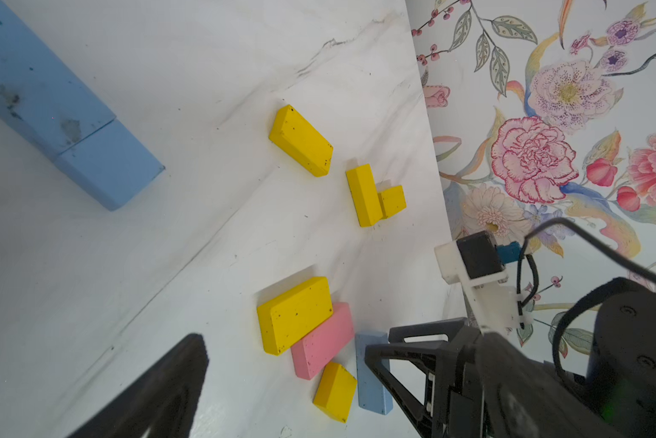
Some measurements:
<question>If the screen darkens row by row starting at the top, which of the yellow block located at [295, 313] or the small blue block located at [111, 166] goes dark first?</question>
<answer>the small blue block</answer>
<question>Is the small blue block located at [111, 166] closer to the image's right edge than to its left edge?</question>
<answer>no</answer>
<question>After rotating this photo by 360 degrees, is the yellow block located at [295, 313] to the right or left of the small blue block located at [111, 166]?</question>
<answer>right</answer>
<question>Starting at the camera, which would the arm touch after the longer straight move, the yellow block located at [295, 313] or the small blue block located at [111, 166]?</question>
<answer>the yellow block</answer>
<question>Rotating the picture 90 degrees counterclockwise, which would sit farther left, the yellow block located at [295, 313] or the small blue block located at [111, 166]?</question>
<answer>the small blue block</answer>
